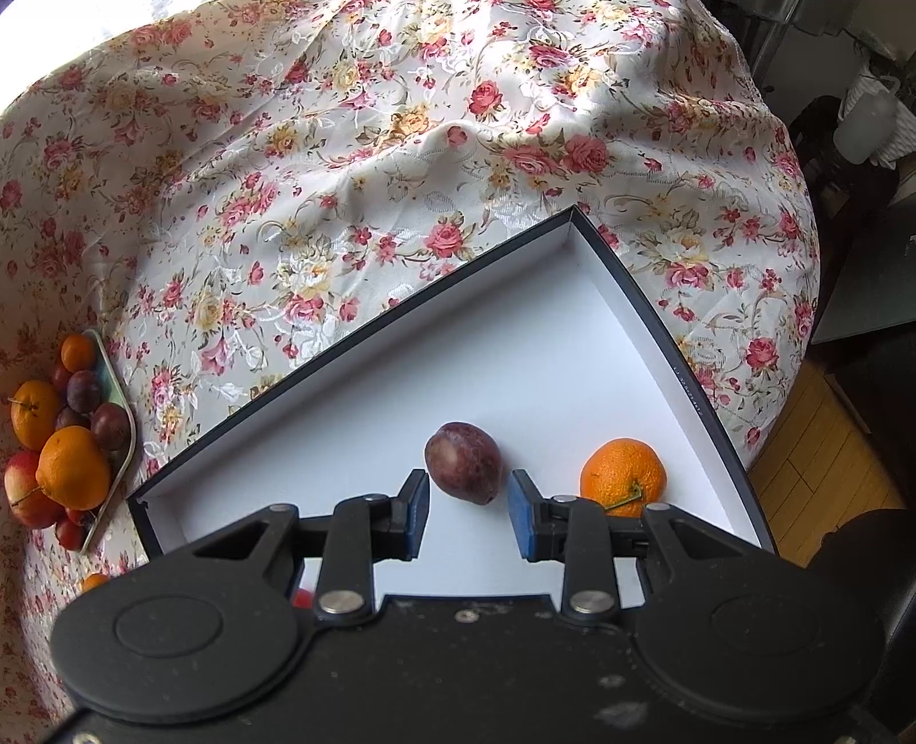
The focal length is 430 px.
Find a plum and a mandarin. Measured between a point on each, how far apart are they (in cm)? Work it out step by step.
Plum: at (464, 471), depth ≈ 19.3 cm
Mandarin: at (623, 475), depth ≈ 18.2 cm
Gap across the image ≈ 7.2 cm
Depth gap = 19.3 - 18.2 = 1.1 cm
Distance = √(gap across the image² + depth gap²) = √(7.2² + 1.1²) = 7.3 cm
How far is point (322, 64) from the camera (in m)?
0.274
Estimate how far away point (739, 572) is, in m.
0.056
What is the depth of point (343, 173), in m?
0.230
